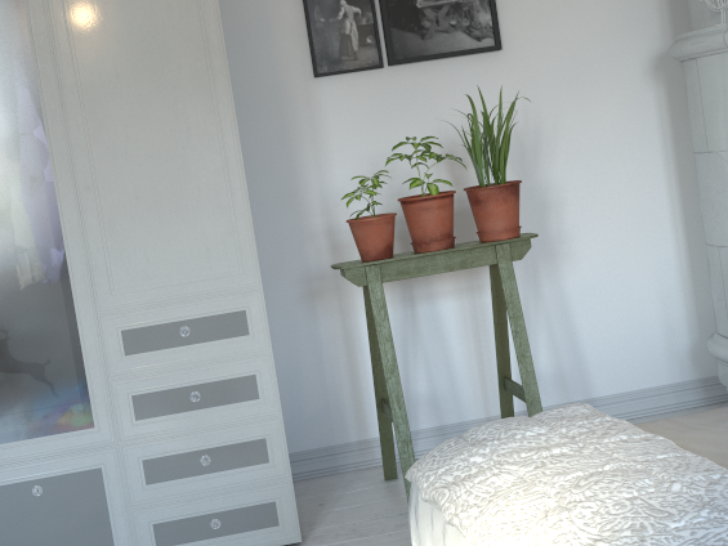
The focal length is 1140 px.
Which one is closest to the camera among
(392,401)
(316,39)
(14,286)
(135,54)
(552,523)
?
(552,523)

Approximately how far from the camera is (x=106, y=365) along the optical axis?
3239 mm

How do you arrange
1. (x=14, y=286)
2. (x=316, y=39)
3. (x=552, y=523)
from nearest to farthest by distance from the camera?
(x=552, y=523) → (x=316, y=39) → (x=14, y=286)

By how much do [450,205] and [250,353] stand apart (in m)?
0.80

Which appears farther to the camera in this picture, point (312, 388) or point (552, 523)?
point (312, 388)

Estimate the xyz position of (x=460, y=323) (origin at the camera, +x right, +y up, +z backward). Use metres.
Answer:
(0.35, -0.18, -4.18)

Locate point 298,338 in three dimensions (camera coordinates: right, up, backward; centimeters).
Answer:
(-24, -23, -408)

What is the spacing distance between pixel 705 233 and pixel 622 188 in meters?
0.40

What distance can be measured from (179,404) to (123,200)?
2.01 feet

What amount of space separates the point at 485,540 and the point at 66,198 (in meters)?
1.94

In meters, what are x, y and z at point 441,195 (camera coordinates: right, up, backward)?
(0.24, 0.24, -3.56)

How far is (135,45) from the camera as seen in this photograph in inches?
125

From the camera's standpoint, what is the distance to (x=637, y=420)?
4231 mm

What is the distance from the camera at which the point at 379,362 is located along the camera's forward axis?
12.4ft

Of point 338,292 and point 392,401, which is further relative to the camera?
point 338,292

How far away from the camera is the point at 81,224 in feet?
10.5

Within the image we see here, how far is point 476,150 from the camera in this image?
3.62 m

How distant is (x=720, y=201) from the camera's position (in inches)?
149

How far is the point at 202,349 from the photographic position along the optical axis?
3284 mm

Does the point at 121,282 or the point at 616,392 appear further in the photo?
the point at 616,392

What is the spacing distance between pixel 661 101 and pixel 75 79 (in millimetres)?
2193

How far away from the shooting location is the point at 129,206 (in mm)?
3219

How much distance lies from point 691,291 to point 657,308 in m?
0.14
